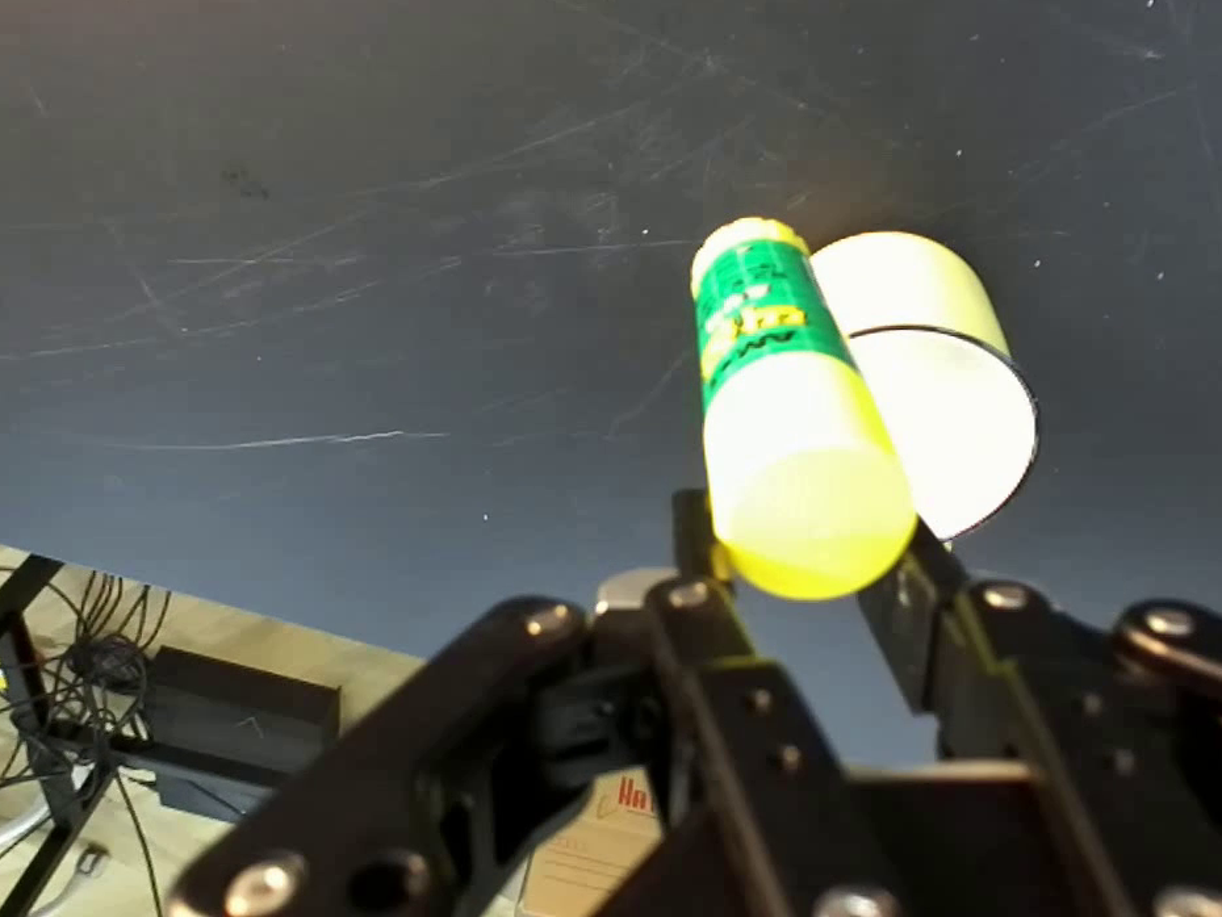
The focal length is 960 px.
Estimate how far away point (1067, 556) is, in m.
0.46
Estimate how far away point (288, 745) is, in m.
1.85
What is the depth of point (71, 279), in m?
0.45
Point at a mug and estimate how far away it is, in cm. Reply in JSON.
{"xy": [954, 419], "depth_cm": 32.1}
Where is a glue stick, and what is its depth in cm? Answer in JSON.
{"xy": [783, 365], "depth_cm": 15.9}
